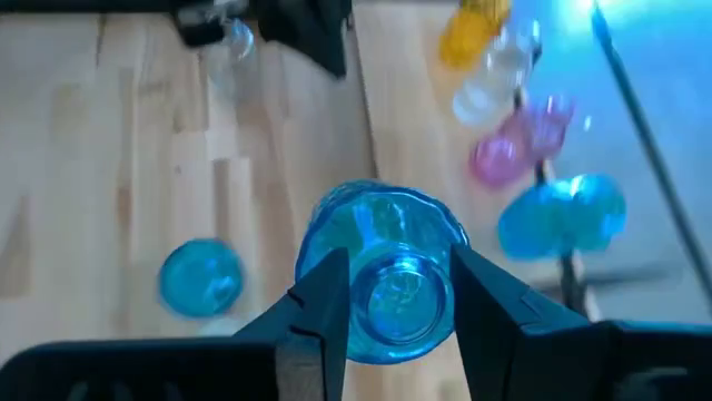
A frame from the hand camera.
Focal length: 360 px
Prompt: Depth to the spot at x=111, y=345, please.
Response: Approx. 3.5 cm

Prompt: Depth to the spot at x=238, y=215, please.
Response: Approx. 41.9 cm

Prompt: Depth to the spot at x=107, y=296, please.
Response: Approx. 37.3 cm

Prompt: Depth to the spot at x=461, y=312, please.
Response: Approx. 8.8 cm

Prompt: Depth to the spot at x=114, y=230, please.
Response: Approx. 39.3 cm

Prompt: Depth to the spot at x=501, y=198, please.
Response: Approx. 42.8 cm

